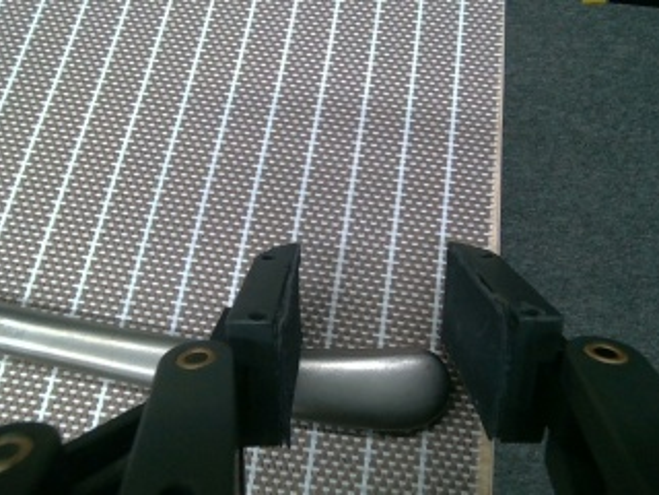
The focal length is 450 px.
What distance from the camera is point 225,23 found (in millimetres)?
136

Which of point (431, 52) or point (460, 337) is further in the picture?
point (431, 52)

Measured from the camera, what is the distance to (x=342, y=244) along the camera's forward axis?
0.385 feet

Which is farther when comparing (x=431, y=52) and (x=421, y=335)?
(x=431, y=52)

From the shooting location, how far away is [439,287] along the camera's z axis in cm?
11.5

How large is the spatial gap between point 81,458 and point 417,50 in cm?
12.9

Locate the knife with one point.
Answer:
[155,355]

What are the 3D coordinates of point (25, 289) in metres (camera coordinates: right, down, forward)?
(-0.077, 0.011, 0.113)

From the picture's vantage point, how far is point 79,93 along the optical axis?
0.129 metres

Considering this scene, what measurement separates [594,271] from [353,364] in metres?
0.830

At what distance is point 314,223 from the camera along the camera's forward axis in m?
0.119

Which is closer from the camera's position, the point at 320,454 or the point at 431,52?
the point at 320,454

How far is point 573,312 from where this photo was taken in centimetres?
76.0

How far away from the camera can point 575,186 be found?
32.37 inches

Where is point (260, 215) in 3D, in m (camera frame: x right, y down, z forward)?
(-0.018, -0.008, 0.119)

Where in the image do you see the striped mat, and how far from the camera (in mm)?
(206, 155), 124 mm

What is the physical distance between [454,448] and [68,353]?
0.304ft

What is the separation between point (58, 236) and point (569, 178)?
88.9 centimetres

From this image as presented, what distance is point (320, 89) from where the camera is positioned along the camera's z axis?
13.0cm
